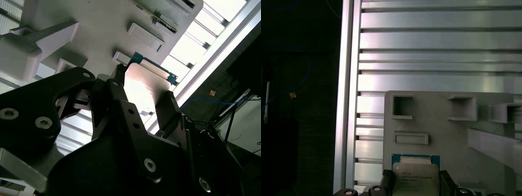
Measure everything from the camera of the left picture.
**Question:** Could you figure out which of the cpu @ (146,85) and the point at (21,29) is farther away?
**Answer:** the point at (21,29)

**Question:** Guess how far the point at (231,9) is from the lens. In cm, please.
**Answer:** Roughly 23.1 centimetres from the viewpoint.

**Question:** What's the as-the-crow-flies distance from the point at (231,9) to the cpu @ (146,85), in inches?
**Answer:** Roughly 7.6 inches in a straight line.

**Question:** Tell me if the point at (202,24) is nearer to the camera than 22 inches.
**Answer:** Yes.

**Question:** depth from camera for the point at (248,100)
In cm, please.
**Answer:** I'd estimate 107.6 centimetres.

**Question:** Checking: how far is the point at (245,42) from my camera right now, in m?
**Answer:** It's about 1.024 metres away.

